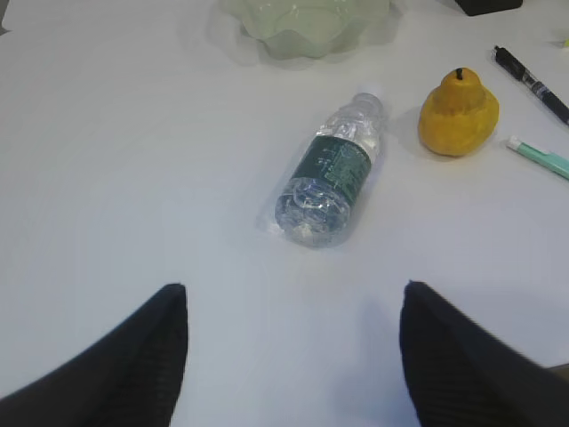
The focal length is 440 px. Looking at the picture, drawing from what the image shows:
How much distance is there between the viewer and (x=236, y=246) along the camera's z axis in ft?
1.27

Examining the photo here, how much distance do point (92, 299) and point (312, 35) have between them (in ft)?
1.33

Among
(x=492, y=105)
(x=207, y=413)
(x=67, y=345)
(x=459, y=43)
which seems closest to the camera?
(x=207, y=413)

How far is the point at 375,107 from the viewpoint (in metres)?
0.43

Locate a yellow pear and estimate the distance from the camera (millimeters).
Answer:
[458, 115], 386 millimeters

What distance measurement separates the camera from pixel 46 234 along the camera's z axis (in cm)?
41.0

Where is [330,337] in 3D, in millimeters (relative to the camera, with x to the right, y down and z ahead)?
(35, 105, 333)

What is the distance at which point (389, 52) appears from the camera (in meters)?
0.54

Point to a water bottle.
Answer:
[331,172]

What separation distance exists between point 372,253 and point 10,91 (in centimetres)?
48.4

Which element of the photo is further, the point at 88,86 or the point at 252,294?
the point at 88,86

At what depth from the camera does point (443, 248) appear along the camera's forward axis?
1.215 ft

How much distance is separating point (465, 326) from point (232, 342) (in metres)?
0.27

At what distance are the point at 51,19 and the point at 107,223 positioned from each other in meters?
0.40

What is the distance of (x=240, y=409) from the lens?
30.8cm

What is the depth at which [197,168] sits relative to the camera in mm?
446

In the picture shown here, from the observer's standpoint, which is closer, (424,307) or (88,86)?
(424,307)

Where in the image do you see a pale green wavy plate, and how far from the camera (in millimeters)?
[302,21], 583 millimeters

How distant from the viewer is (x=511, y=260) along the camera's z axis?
1.180 ft

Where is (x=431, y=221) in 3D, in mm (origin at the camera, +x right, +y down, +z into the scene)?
(130, 20, 387)
